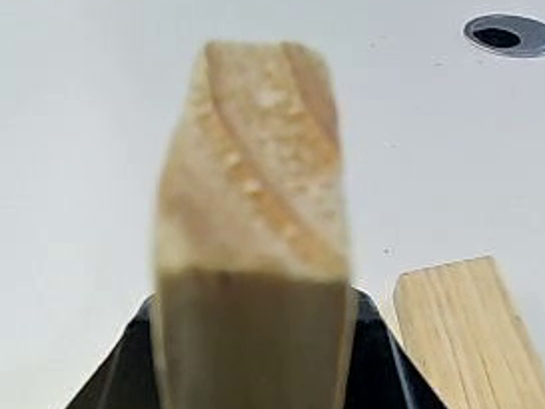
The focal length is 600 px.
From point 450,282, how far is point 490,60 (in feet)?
0.711

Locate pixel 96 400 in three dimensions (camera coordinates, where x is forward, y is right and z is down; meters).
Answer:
(0.067, -0.020, 0.022)

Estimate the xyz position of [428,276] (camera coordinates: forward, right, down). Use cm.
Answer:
(21.4, 5.5, 2.6)

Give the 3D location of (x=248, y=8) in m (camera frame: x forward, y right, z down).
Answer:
(0.439, -0.017, -0.138)

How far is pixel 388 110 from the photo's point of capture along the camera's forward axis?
0.336 m

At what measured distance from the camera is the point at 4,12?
0.436 m

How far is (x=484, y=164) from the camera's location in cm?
29.8

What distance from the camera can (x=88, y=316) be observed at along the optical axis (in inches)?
9.03

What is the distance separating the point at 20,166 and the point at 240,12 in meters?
0.203

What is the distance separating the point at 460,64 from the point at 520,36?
2.32 inches

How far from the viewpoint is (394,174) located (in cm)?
29.3

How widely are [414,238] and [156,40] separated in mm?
232

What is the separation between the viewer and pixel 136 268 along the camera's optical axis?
248 mm

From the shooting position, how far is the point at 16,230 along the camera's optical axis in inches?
10.46

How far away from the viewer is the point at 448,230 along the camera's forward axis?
0.863ft

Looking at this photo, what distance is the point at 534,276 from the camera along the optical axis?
24.3 cm
